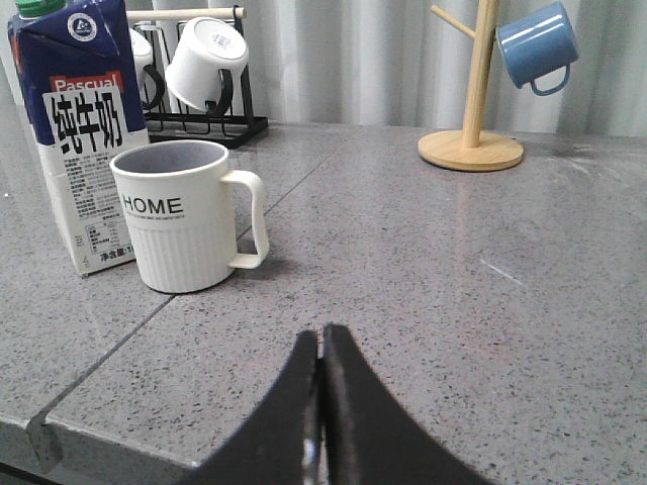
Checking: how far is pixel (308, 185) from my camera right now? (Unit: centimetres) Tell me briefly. The distance between the lens and pixel (308, 185) is 56.8 centimeters.
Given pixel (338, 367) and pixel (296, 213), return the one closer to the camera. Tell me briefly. For pixel (338, 367) versus pixel (296, 213), closer to the camera is pixel (338, 367).
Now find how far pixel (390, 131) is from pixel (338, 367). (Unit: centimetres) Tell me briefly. Pixel (390, 131) lies at a distance from pixel (338, 367) of about 69.2 centimeters.
